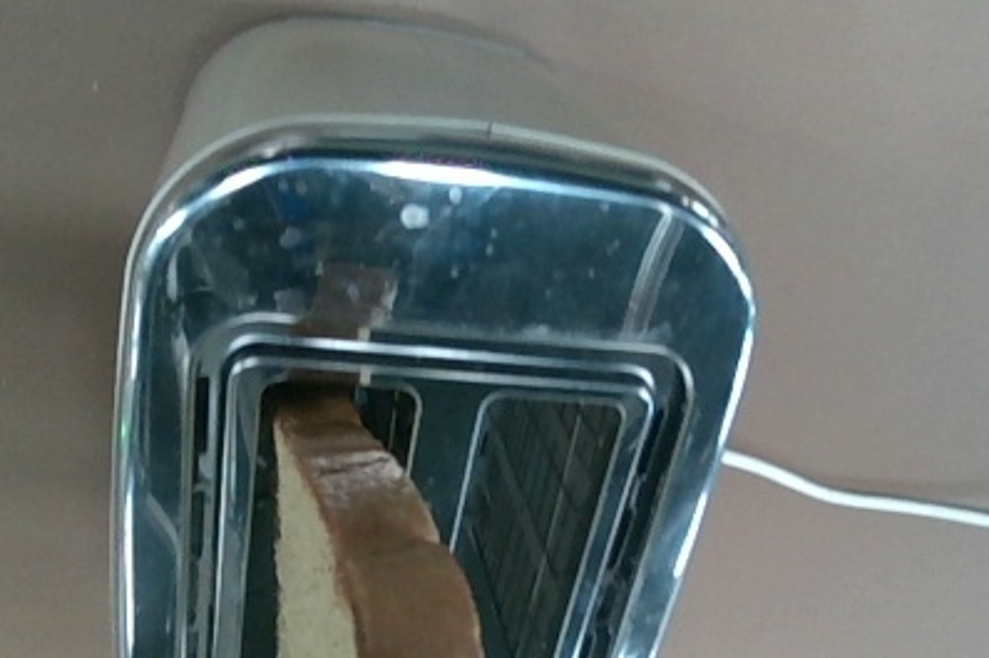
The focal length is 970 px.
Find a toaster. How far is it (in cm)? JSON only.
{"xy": [388, 217], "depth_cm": 20.5}
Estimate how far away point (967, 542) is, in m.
0.549
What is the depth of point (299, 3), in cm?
35.0
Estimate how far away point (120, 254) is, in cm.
38.2
